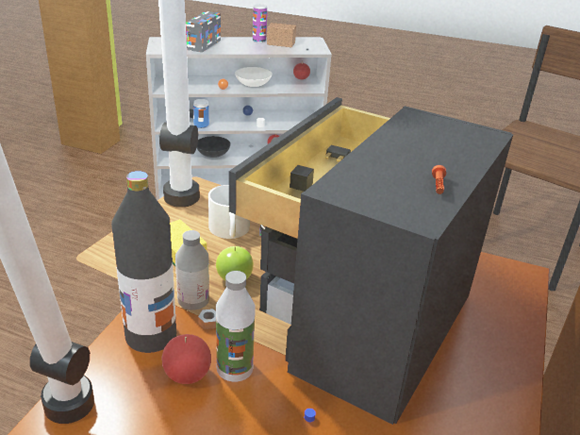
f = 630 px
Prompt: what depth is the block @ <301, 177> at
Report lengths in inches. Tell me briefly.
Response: Its depth is about 38.6 in.

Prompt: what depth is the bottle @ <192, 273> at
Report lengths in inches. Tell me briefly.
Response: Its depth is about 42.4 in.

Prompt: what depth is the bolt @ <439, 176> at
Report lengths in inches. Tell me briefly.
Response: Its depth is about 33.9 in.

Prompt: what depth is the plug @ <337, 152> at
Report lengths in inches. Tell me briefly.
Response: Its depth is about 42.7 in.

